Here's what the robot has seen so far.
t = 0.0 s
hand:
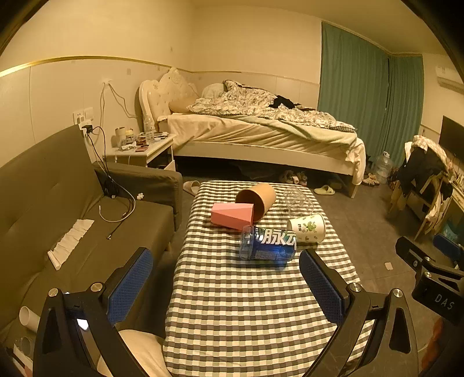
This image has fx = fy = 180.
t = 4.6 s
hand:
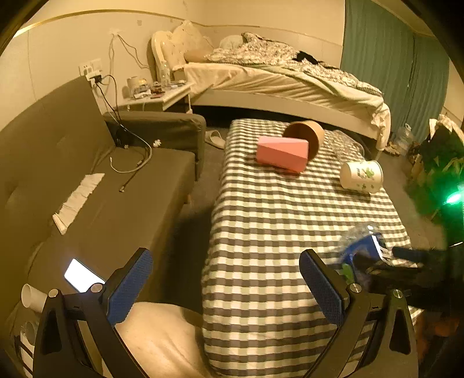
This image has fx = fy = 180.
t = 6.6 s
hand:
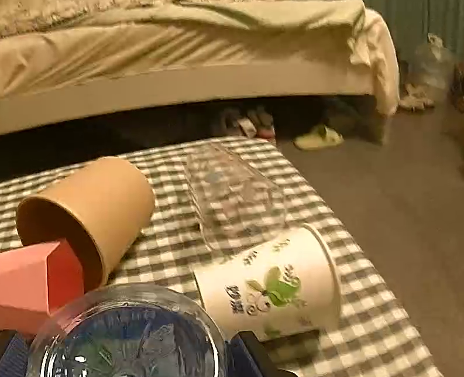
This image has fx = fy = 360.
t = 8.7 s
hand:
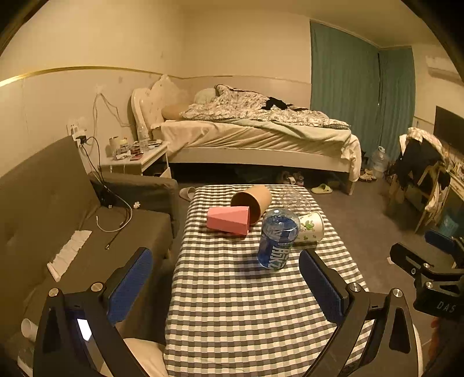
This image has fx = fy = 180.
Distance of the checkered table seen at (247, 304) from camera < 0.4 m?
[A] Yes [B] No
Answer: [A]
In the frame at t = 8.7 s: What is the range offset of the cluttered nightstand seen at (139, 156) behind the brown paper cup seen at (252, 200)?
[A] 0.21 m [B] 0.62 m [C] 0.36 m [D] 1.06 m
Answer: [B]
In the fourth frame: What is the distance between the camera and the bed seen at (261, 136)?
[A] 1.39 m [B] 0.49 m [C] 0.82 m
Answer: [A]
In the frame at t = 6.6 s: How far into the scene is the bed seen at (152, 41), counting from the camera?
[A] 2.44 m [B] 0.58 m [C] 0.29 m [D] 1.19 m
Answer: [D]
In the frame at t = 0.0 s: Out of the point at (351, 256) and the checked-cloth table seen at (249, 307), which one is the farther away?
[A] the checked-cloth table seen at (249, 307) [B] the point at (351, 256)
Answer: [B]
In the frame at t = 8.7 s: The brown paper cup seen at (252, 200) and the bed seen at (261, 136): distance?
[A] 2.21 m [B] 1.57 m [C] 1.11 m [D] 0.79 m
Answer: [C]
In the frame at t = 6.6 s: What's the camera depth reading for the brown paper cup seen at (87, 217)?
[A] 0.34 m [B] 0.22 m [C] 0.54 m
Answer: [B]
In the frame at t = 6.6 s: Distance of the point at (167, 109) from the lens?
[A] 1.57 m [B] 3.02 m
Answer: [A]
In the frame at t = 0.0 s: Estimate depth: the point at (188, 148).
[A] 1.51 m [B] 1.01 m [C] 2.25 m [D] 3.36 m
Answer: [A]
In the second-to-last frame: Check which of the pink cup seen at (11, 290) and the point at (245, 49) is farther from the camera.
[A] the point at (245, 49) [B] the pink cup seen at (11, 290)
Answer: [A]
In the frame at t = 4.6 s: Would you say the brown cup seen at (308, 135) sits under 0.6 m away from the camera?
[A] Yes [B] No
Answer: [A]
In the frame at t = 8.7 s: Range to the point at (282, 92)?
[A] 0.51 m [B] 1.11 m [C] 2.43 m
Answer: [C]
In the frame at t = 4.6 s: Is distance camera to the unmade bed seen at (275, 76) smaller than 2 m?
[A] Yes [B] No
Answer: [A]
